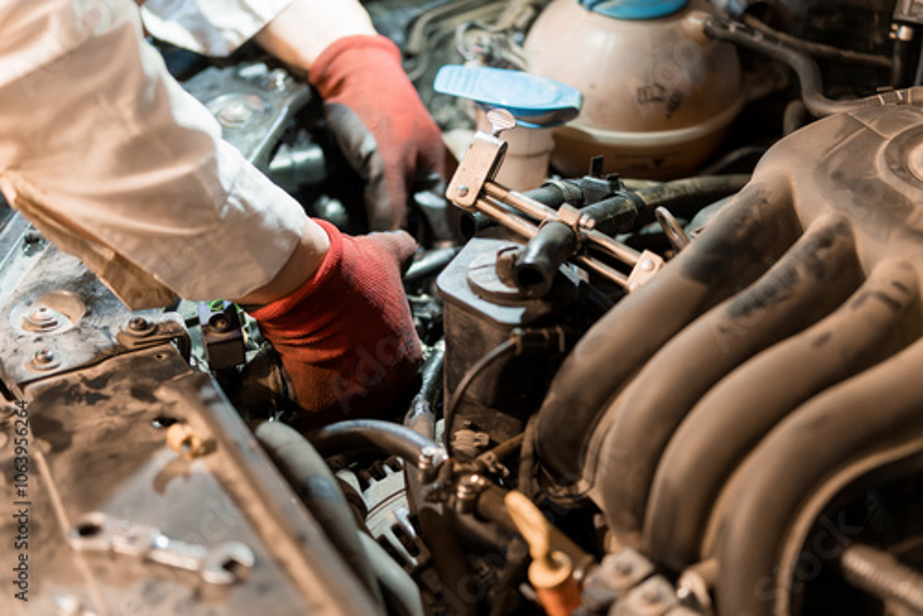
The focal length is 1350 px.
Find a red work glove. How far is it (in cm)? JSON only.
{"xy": [347, 329], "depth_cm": 80.2}
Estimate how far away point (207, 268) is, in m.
0.717
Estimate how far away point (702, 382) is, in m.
0.610
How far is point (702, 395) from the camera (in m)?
0.611
